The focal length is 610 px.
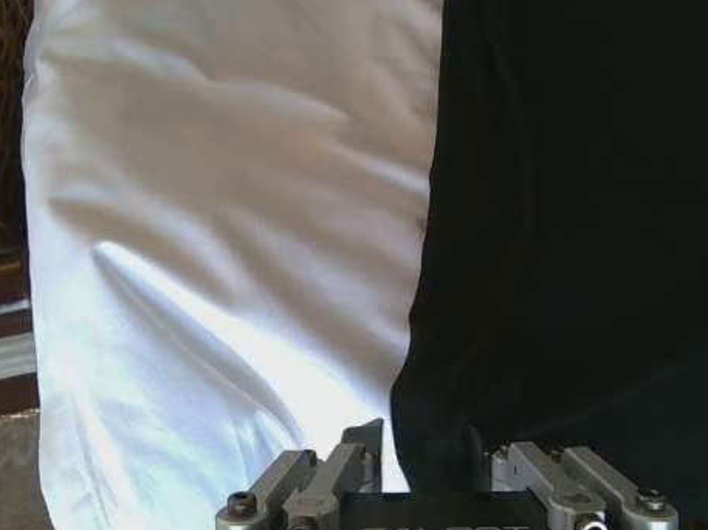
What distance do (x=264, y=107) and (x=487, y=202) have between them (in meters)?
0.13

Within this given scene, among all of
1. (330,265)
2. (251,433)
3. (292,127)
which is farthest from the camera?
(292,127)

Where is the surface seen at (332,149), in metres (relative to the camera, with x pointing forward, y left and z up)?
(0.315, 0.011, 0.058)

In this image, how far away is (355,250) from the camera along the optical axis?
11.11 inches

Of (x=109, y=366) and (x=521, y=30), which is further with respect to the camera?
(x=521, y=30)

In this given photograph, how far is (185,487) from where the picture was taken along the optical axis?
238mm

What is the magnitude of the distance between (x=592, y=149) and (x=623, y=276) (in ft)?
0.23

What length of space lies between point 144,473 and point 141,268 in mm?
87

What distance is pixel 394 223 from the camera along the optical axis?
29.0 cm

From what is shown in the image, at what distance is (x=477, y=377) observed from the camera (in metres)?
0.26

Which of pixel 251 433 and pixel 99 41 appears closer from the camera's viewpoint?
pixel 251 433

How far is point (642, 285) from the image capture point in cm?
27.4

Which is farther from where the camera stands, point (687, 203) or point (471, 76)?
point (471, 76)

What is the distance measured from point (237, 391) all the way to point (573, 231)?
0.557 feet

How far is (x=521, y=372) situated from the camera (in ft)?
0.89

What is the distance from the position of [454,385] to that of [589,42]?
213mm

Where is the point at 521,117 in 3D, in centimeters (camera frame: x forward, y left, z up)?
(31.5, -8.6, 7.6)

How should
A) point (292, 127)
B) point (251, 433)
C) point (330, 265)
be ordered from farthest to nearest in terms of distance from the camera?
point (292, 127)
point (330, 265)
point (251, 433)

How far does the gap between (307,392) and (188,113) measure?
0.16 meters

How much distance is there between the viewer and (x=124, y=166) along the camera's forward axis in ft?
0.99

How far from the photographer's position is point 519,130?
311 millimetres

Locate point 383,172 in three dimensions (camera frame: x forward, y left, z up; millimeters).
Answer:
(307, -15, 46)

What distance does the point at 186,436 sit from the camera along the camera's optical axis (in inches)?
9.58
